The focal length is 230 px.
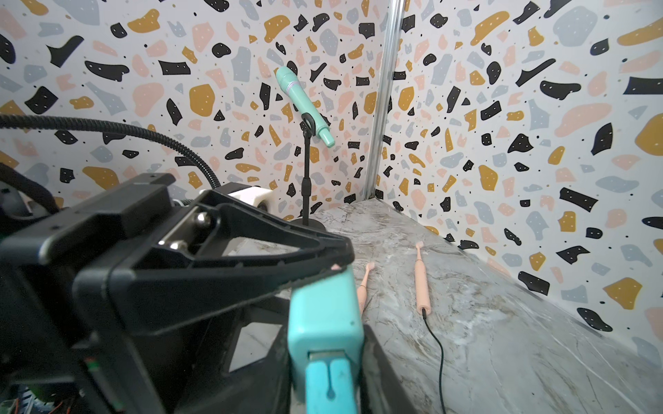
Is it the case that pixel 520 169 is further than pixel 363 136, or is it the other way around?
pixel 363 136

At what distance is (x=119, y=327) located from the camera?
0.066 m

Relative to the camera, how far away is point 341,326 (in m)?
0.075

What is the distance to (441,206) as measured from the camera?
684 mm

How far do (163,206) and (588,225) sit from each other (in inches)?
26.06

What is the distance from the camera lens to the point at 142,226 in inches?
3.28

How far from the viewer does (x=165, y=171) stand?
1.771ft

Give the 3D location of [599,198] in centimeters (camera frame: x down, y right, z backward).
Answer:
(-1.1, 49.7, -42.3)

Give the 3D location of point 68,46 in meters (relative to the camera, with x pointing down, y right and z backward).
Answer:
(-0.255, -0.444, -0.398)

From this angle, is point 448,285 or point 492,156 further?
point 492,156

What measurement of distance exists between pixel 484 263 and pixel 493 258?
0.080 ft

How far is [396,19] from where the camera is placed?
666 mm

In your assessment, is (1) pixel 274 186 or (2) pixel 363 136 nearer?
(1) pixel 274 186

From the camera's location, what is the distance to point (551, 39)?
43.9cm

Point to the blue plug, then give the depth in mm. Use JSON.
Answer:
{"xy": [330, 390], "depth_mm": 67}

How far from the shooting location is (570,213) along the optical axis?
1.500 ft

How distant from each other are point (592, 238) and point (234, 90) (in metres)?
0.796

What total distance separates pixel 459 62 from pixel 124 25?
0.715 m
